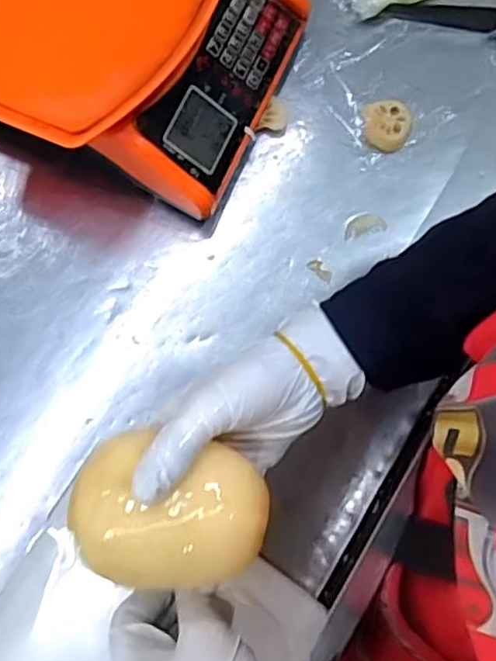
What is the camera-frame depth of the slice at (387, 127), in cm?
57.0
